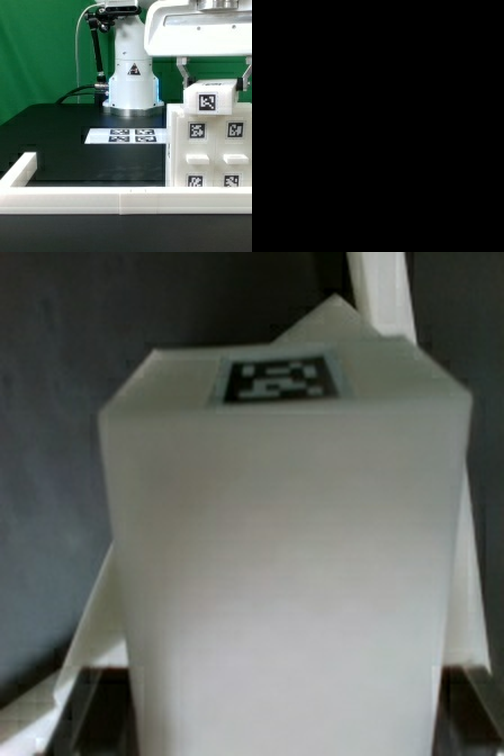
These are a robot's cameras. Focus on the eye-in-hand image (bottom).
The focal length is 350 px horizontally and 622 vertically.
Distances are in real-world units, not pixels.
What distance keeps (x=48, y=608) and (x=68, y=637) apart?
0.72 inches

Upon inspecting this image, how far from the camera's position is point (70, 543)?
242 mm

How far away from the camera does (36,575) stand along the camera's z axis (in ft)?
0.81

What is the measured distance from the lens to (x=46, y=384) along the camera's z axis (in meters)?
0.22

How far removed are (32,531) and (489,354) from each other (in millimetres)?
302

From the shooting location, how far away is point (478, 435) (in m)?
0.23

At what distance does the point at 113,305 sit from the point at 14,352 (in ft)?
0.21

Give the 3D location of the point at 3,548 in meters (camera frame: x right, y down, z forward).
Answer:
(-0.171, 0.018, 0.241)

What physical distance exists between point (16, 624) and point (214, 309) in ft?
0.63

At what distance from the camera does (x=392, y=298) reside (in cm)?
18.1

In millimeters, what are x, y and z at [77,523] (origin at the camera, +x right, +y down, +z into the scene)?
(-119, 9, 239)

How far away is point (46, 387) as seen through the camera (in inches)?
8.60

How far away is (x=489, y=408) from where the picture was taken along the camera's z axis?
229mm

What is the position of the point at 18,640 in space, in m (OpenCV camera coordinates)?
(-0.171, 0.057, 0.258)

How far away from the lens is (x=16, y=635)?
25.7cm

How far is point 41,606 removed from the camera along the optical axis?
0.25 meters

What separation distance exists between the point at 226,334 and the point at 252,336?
16 millimetres

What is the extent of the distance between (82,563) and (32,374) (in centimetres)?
7.5
